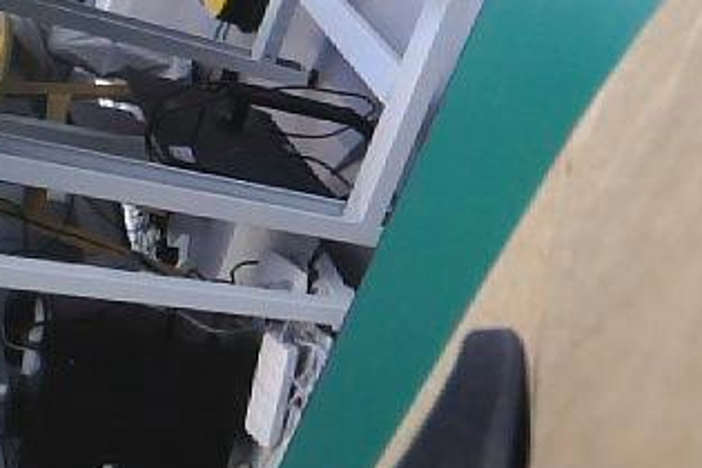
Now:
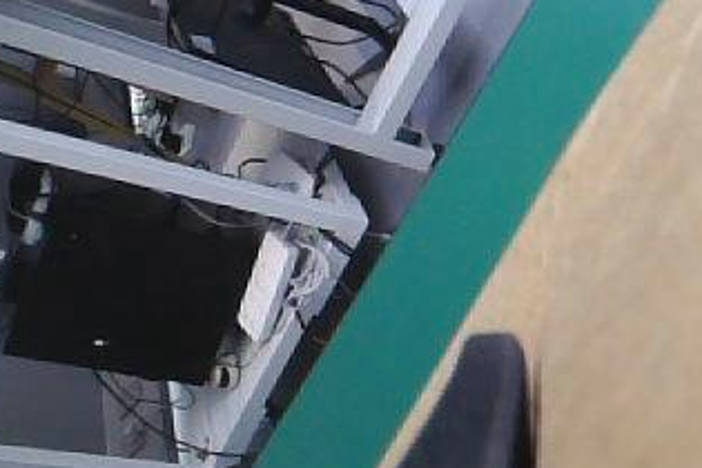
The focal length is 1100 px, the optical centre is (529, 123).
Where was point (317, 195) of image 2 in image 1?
[311, 290]
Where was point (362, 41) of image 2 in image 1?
[342, 132]
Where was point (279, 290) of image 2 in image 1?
[283, 392]
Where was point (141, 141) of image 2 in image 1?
[135, 258]
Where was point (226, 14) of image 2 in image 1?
[204, 122]
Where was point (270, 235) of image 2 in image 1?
[269, 337]
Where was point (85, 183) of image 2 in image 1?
[78, 307]
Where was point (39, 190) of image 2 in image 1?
[33, 319]
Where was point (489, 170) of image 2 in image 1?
[431, 242]
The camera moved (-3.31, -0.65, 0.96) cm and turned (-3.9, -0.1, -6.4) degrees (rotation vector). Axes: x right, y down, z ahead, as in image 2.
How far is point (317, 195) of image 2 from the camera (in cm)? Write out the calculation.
Same point in image 1: (311, 290)
Lens distortion: small
With the camera's turn undone = (311, 290) rotated by (3.9, 0.1, 6.4) degrees = (302, 189)
Parallax in x = 302 - 317 = -15 px
Pixels from centre = 302 - 529 = -227 px
Depth = (focal length · move right - pixels from centre · move ahead) / parallax = (1100 · (-3.31) - (-227) · 0.96) / (-15) = (-3641 - (-217.92)) / (-15) = -3423.08 / (-15) = 228.2 cm
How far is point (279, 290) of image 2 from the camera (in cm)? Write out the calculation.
Same point in image 1: (283, 392)
Lens distortion: small
With the camera's turn undone = (283, 392) rotated by (3.9, 0.1, 6.4) degrees = (264, 285)
Parallax in x = 264 - 279 = -15 px
Pixels from centre = 264 - 529 = -265 px
Depth = (focal length · move right - pixels from centre · move ahead) / parallax = (1100 · (-3.31) - (-265) · 0.96) / (-15) = (-3641 - (-254.4)) / (-15) = -3386.6 / (-15) = 225.8 cm
